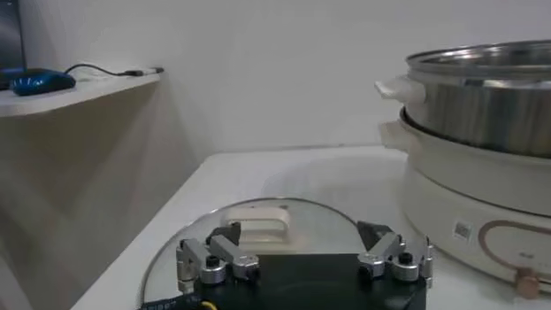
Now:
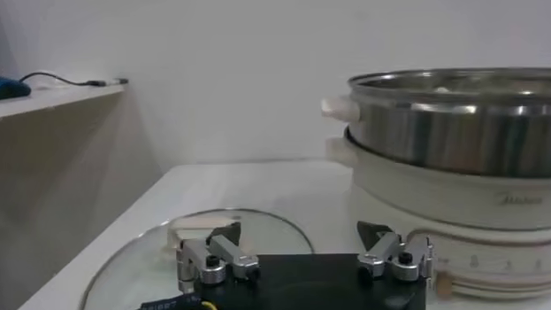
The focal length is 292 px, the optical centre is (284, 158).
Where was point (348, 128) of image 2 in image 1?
[404, 111]
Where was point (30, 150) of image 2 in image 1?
[74, 141]
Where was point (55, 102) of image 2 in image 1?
[99, 93]
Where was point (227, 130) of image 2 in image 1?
[264, 117]
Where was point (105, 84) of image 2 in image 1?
[142, 74]
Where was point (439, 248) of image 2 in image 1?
[518, 242]
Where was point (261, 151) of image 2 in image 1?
[298, 137]
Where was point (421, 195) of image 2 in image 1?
[500, 183]
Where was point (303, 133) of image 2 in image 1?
[343, 117]
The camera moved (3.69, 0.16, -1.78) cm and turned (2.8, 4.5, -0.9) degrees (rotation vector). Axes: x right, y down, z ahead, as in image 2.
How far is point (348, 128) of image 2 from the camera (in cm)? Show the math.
Same point in image 1: (404, 111)
Lens distortion: small
Without the rotation = (404, 111) rotated by (-2.8, -4.5, 0.9) degrees = (378, 128)
Shift in x = 378 - 348 = 30 px
Pixels from centre = 378 - 284 = 94 px
Depth = (focal length × move right - pixels from centre × move ahead) / shift = (292 × 3.69 - 94 × (-1.78)) / 30 = (1077.48 - (-167.32)) / 30 = 1244.8 / 30 = 41.5 cm
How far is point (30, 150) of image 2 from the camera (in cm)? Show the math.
Same point in image 1: (74, 141)
Lens distortion: small
Without the rotation = (74, 141) rotated by (-2.8, -4.5, 0.9) degrees = (38, 151)
Shift in x = 38 - 30 = 8 px, too small to triangulate
Depth ≈ 75.8 cm
